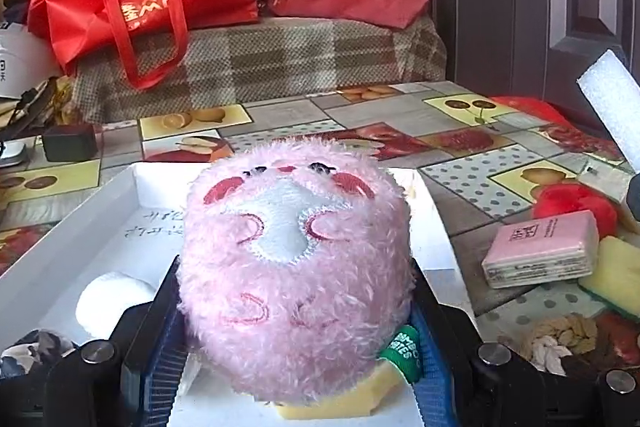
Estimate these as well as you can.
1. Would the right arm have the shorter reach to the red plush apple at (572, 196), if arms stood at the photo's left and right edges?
yes
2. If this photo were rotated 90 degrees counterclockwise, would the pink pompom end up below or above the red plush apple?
below
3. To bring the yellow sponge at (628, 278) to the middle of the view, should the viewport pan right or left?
right
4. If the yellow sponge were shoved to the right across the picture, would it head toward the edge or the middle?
the edge
